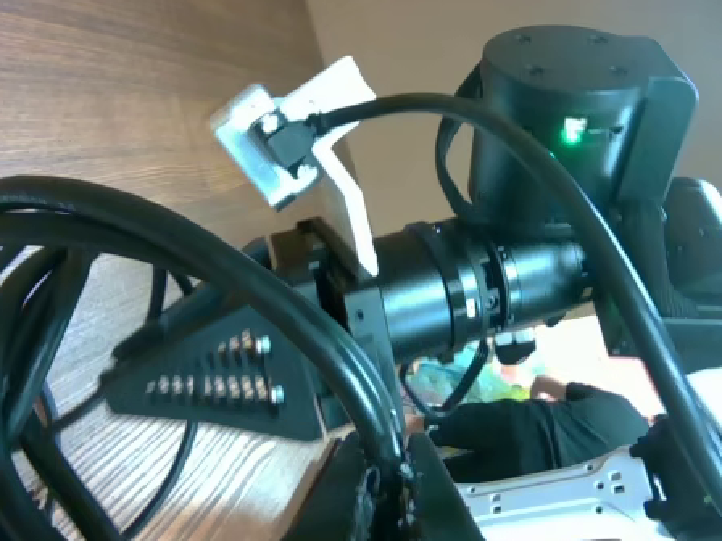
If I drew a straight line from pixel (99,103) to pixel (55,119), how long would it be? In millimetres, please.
approx. 49 mm

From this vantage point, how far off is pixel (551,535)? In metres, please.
approx. 0.413 m

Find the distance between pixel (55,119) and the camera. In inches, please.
approx. 14.8 in

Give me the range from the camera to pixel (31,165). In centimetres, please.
approx. 35.1 cm

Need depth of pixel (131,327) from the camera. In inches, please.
approx. 15.9 in

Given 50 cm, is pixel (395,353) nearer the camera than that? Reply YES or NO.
YES

